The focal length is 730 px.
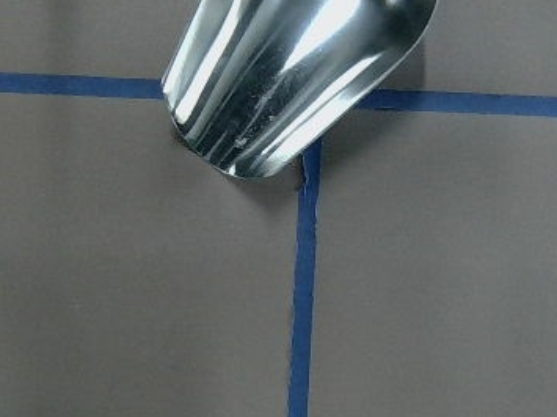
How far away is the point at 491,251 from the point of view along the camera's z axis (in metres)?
0.357

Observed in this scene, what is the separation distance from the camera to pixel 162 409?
354 millimetres

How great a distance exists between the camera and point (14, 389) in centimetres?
35.7

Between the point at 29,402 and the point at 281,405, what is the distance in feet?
0.414

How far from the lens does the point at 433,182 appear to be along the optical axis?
0.361 m

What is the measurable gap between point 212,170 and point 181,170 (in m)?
0.016

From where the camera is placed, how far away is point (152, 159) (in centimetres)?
36.5

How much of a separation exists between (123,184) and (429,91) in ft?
0.521

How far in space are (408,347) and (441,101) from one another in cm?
12.3

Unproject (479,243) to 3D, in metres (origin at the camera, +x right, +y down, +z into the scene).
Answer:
(0.099, 0.018, 0.357)

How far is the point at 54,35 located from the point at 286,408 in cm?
22.1

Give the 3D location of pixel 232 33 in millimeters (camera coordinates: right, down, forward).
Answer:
(-21, -82, 348)

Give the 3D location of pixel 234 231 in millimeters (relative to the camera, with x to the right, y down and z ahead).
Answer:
(-22, 11, 361)

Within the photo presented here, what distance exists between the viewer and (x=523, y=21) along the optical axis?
36.6 cm

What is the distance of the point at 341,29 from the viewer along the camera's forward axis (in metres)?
0.346

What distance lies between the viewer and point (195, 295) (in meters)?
0.359

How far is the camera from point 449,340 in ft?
1.160

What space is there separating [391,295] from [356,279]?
0.019 m
